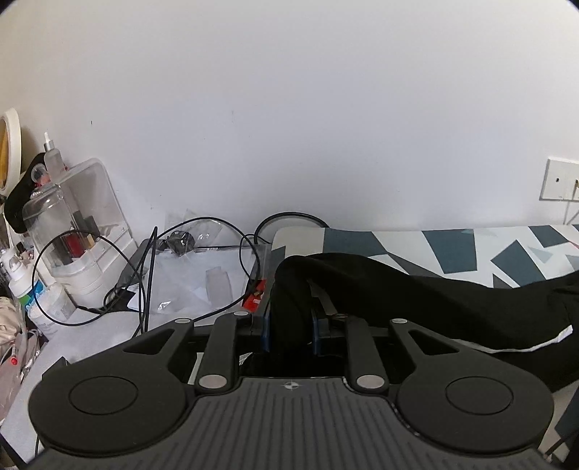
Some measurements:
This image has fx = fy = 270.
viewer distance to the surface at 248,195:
0.45 metres.
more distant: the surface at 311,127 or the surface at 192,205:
The surface at 192,205.
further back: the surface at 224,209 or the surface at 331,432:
The surface at 224,209.
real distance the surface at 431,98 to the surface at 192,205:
0.44 metres.
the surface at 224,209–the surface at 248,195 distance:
0.05 metres.
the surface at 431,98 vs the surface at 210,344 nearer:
The surface at 210,344.
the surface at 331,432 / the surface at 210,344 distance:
0.05 metres.
